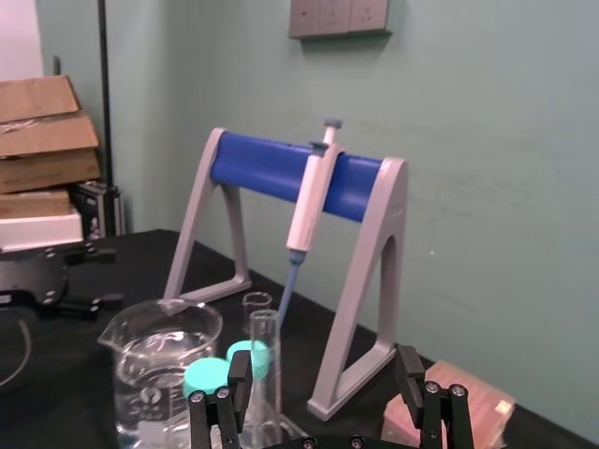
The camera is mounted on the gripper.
Q1. For the surface at <305, 206> and the surface at <241, 190>, whose distance to the camera is larger? Format: JSON
A1. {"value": "surface at <241, 190>"}

Q2. What distance separates the surface at <363, 354> from the camera (inches)? Format: JSON
A2. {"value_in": 20.2}

Q3. Need depth of the surface at <98, 373> from the camera. (Unit: inches) Format: JSON
A3. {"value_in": 16.4}

Q4. Which is at a greater distance from the camera, the surface at <485, 140> or the surface at <582, 45>? Format: JSON
A4. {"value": "surface at <485, 140>"}

Q5. So is the surface at <230, 105> further from the camera than 20 inches, would you say? Format: JSON
A5. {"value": true}

